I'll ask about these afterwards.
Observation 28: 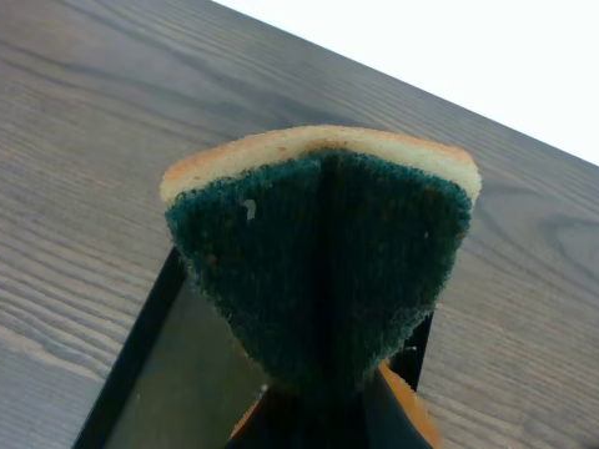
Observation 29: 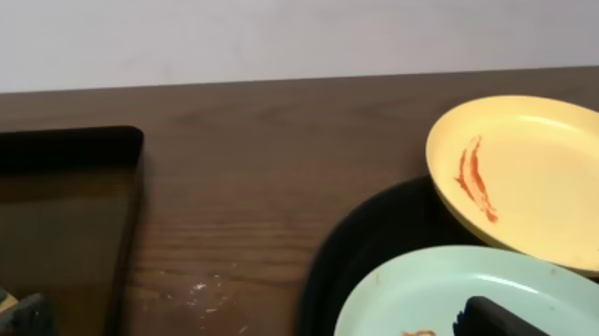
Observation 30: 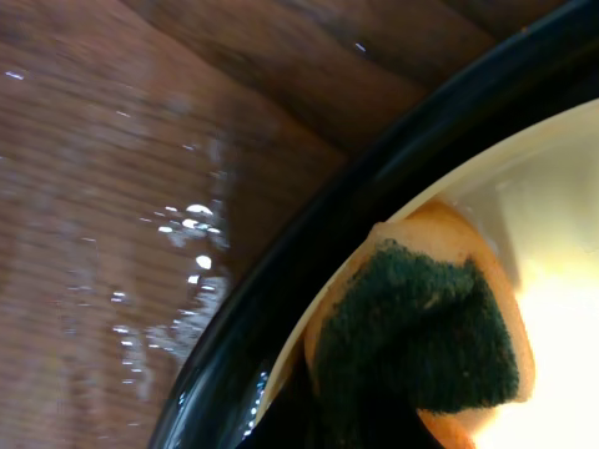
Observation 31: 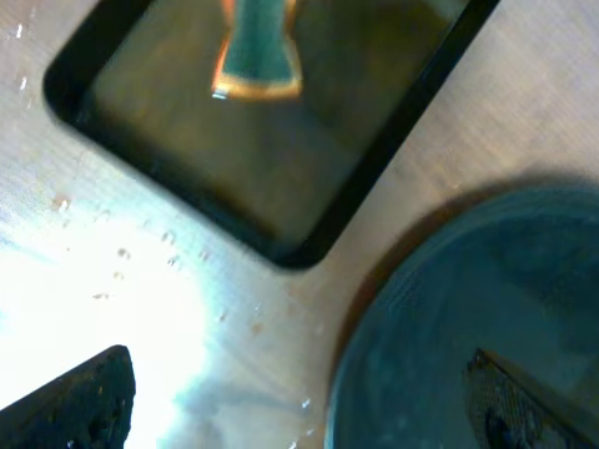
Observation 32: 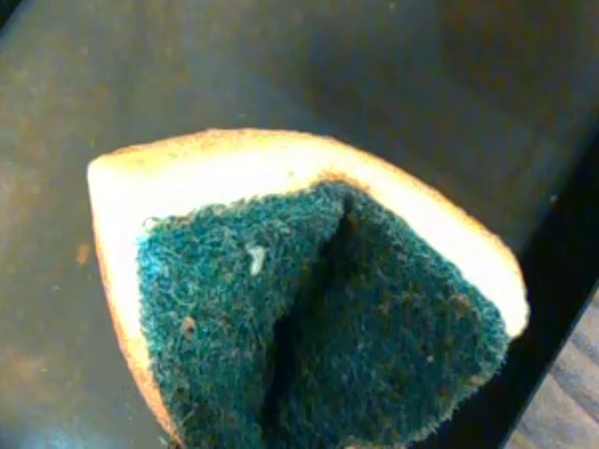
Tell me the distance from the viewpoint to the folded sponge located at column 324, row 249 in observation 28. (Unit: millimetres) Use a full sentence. The range from the camera to the folded sponge located at column 324, row 249 in observation 28 is 64 millimetres.
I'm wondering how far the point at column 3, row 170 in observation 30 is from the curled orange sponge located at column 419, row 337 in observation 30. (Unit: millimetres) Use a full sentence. The segment joining the curled orange sponge located at column 419, row 337 in observation 30 and the point at column 3, row 170 in observation 30 has a length of 97 millimetres.
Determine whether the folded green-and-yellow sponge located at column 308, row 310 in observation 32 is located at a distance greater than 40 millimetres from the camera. yes
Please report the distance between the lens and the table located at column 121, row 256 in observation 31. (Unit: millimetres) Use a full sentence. Looking through the camera, the table located at column 121, row 256 in observation 31 is about 267 millimetres away.
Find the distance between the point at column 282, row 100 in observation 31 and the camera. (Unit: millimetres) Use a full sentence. From where the picture was taken, the point at column 282, row 100 in observation 31 is about 276 millimetres away.
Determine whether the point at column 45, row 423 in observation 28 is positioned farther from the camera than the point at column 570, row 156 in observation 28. no
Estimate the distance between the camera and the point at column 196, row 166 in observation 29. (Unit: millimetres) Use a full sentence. Judging by eye, the point at column 196, row 166 in observation 29 is 439 millimetres from the camera.
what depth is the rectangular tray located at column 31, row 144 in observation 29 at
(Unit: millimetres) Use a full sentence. From where the picture was taken, the rectangular tray located at column 31, row 144 in observation 29 is about 402 millimetres away.
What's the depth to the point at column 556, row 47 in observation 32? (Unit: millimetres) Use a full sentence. The point at column 556, row 47 in observation 32 appears at a camera distance of 206 millimetres.
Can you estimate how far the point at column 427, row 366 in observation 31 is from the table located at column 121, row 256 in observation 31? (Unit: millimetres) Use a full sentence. In the real scene, the table located at column 121, row 256 in observation 31 and the point at column 427, row 366 in observation 31 are separated by 237 millimetres, point to point.
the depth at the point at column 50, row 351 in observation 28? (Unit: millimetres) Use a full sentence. The point at column 50, row 351 in observation 28 appears at a camera distance of 284 millimetres.
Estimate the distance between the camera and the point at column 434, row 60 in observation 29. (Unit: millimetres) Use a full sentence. Measured from the camera, the point at column 434, row 60 in observation 29 is 622 millimetres away.
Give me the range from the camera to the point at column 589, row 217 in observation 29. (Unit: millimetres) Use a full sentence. From where the picture was taken, the point at column 589, row 217 in observation 29 is about 364 millimetres away.
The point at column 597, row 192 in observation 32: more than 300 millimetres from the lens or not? no
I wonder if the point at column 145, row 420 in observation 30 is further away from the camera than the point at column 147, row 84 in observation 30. yes
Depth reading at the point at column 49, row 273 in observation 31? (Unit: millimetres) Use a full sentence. The point at column 49, row 273 in observation 31 sits 259 millimetres from the camera.
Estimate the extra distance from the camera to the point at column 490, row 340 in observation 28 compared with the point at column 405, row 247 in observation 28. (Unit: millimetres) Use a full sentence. Behind the point at column 405, row 247 in observation 28, at a greater camera distance, sits the point at column 490, row 340 in observation 28, by 267 millimetres.
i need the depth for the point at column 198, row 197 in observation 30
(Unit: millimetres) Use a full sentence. The camera's distance to the point at column 198, row 197 in observation 30 comes out to 96 millimetres.
